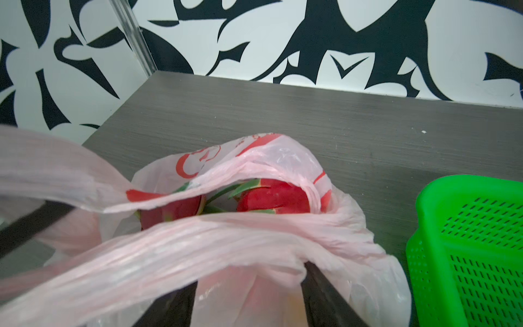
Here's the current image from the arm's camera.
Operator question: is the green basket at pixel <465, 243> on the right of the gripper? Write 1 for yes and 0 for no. 1
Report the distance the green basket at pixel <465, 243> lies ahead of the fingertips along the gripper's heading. Around 0.109 meters.
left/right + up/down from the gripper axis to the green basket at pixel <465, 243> Right by 0.274 meters / down by 0.103 meters.
